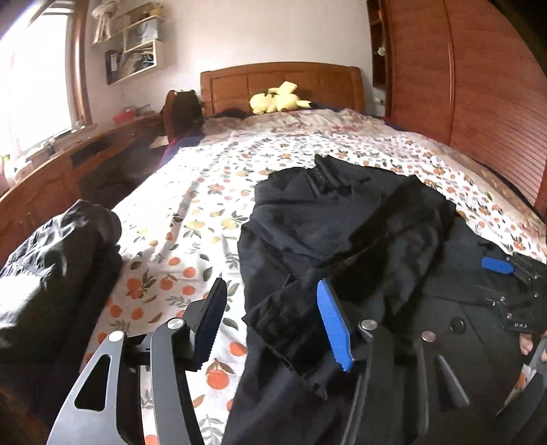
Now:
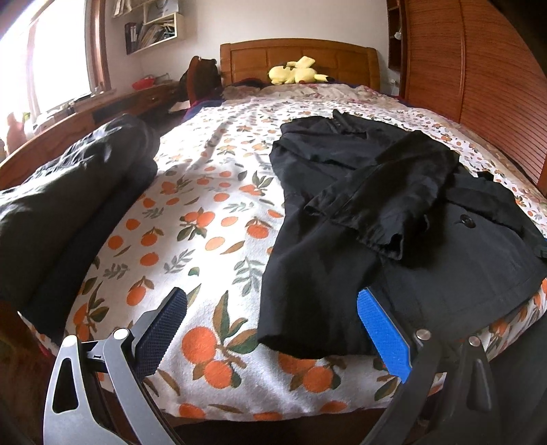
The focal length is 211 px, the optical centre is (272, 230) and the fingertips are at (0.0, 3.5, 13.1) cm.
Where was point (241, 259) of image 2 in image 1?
[203, 417]
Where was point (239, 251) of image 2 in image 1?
[200, 407]
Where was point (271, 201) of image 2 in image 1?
[235, 322]
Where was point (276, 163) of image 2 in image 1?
[243, 260]
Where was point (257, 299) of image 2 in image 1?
out of view
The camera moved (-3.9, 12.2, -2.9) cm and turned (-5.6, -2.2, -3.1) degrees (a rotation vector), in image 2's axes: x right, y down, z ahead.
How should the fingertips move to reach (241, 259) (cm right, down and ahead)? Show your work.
Match in image 1: (203, 417)
Lens distortion: too large to triangulate
Depth by eye ≈ 16.9 cm
Right of the camera = (x − centre x) × depth / focal length = (241 − 272) × 16.9 / 211 = -2.5 cm
Down from the camera = (y − centre y) × depth / focal length = (259 − 230) × 16.9 / 211 = 2.3 cm
From the fingertips = (right, down, depth) − fingertips = (-2.5, 2.3, 16.9) − (0.0, 3.5, 13.1) = (-2.5, -1.2, 3.8) cm
Between the fingers? no
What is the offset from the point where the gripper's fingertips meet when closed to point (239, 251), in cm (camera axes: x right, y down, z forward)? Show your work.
Match in image 1: (200, 407)
Lens distortion: too large to triangulate
Depth by eye ≈ 17.7 cm
Right of the camera = (x − centre x) × depth / focal length = (239 − 272) × 17.7 / 211 = -2.8 cm
Down from the camera = (y − centre y) × depth / focal length = (251 − 230) × 17.7 / 211 = 1.8 cm
From the fingertips = (right, down, depth) − fingertips = (-2.8, 1.8, 17.7) − (0.0, 3.5, 13.1) = (-2.8, -1.7, 4.6) cm
Between the fingers? no
